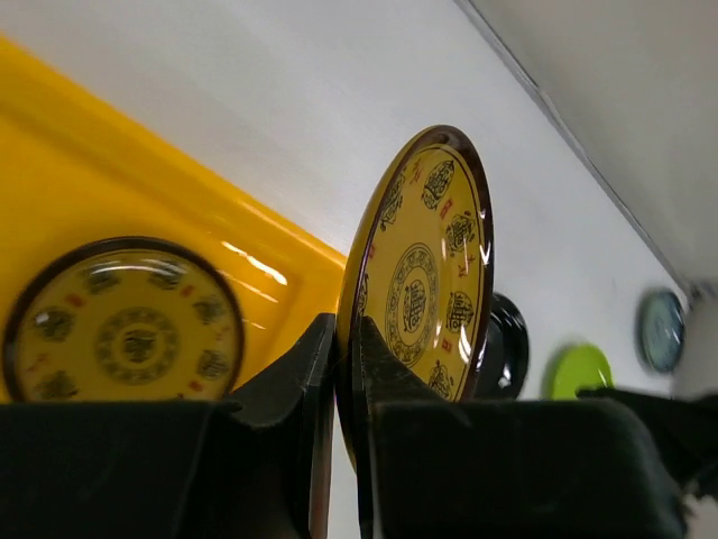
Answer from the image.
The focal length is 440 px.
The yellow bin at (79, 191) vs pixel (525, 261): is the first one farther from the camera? Nope
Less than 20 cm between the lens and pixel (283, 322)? Nope
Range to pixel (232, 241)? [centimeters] 35.2
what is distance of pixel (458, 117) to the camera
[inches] 19.9
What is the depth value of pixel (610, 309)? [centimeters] 68.0
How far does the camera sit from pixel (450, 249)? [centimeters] 21.2
